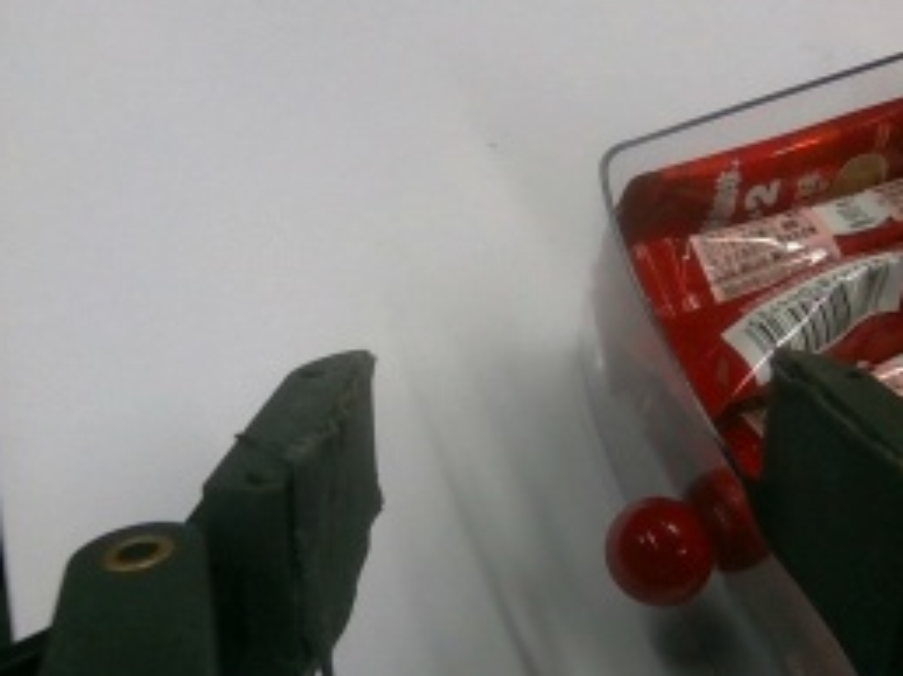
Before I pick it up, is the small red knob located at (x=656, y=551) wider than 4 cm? No.
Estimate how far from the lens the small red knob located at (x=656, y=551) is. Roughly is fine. The range from the camera to the small red knob located at (x=656, y=551) is 10 cm.
